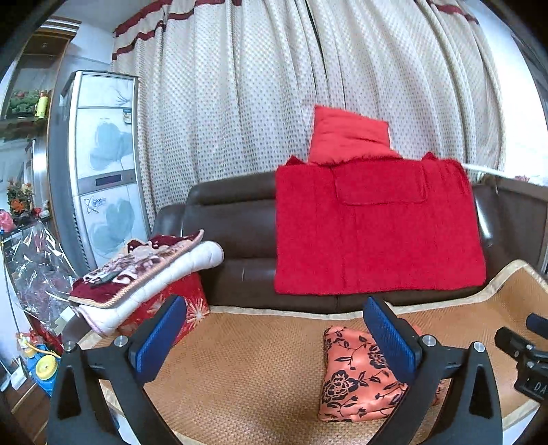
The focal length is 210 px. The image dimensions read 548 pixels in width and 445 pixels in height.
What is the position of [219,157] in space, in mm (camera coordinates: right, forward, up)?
(-289, 1069, 420)

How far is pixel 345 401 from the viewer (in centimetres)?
27.3

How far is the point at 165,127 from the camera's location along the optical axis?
104.5cm

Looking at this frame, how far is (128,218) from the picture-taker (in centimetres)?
105.3

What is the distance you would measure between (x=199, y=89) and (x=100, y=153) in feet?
2.184

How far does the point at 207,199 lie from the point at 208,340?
63.7 centimetres

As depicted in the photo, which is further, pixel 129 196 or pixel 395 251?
pixel 129 196

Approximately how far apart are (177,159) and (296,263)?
3.022ft

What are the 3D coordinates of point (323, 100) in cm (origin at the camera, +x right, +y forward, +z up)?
(26.8, 93.2, 71.3)

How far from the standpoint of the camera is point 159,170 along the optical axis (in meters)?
1.145

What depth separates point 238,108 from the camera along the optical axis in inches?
38.12

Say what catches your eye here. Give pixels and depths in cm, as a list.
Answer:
- folded floral garment (356, 376): 32.3 cm
- brown leather sofa (233, 239): 86.6 cm

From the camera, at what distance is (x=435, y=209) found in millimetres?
646

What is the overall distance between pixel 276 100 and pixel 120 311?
1106mm

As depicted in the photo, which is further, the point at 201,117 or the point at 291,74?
the point at 201,117

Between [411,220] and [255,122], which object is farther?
[255,122]

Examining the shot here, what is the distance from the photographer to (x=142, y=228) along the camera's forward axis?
1.160 metres

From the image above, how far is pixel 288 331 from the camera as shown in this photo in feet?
1.879
